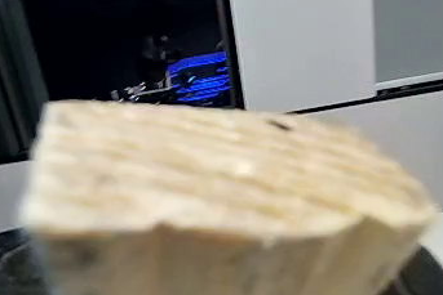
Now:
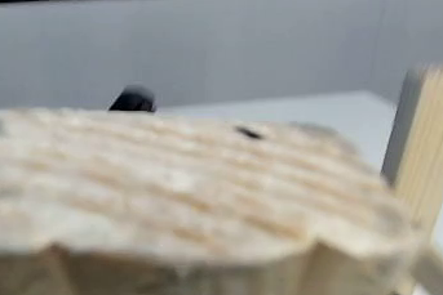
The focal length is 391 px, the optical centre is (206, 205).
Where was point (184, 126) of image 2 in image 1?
on the gripper
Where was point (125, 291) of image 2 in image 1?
on the gripper
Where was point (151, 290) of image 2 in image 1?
on the gripper
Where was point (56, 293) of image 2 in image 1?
on the gripper
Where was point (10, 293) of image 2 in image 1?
on the gripper
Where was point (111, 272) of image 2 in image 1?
on the gripper
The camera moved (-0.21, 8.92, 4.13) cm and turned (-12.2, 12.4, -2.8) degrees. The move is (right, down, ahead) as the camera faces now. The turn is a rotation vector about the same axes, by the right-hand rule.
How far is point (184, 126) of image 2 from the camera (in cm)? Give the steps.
In image 1: it moves with the camera, so can't triangulate
Depth by eye ~ 6.2 cm
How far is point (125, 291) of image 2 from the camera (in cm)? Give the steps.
In image 1: it moves with the camera, so can't triangulate
Depth by eye ~ 4.6 cm
